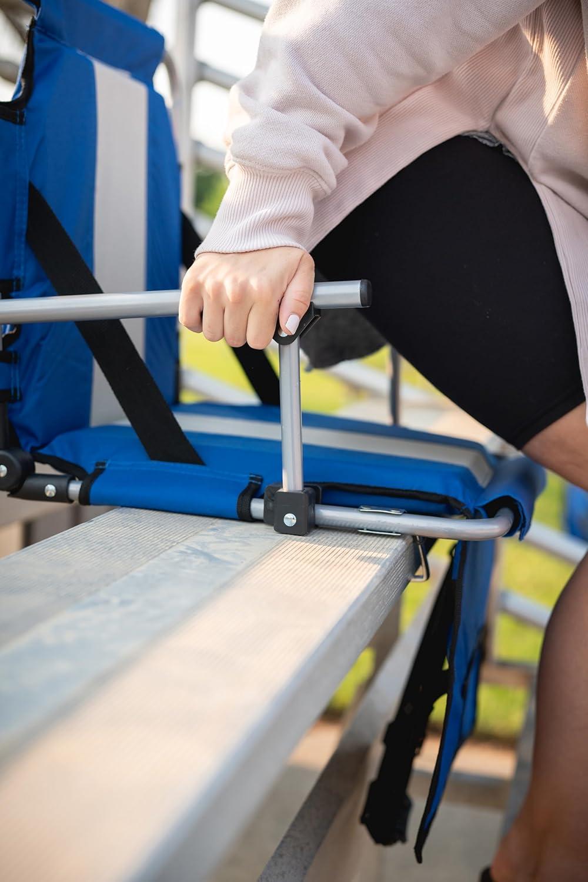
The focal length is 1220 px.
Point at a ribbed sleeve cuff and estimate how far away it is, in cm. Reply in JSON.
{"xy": [263, 211], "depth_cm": 93.8}
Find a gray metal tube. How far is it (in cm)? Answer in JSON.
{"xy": [388, 520], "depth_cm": 96.9}
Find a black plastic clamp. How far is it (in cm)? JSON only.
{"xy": [290, 510], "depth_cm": 96.5}
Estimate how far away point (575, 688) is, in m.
0.992
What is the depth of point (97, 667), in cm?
72.2
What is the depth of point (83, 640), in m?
0.749
